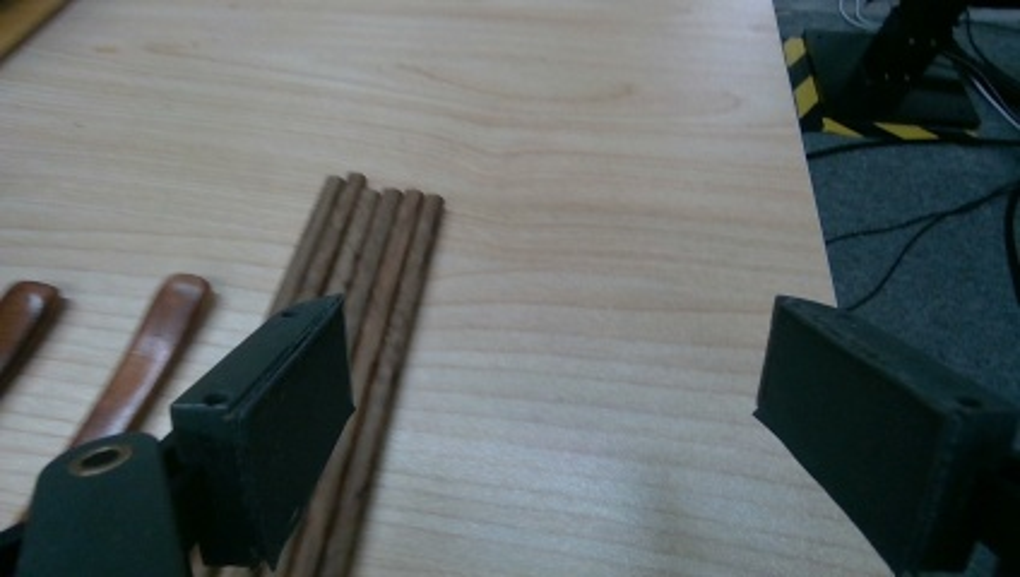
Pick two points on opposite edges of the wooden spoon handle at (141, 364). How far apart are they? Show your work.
Actual span ≈ 1.2 cm
Endpoints: (127, 356), (164, 377)
Apparent span = √((164 − 127)² + (377 − 356)²) = 43 px
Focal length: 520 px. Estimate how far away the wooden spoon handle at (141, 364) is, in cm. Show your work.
Distance = focal length × actual span / apparent span = 520 × 1.2 / 43 = 14.5 cm
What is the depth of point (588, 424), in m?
0.14
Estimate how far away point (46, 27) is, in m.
0.24
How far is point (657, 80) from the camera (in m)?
0.21
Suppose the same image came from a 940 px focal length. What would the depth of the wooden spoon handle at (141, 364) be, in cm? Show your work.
Distance = focal length × actual span / apparent span = 940 × 1.2 / 43 = 26.2 cm
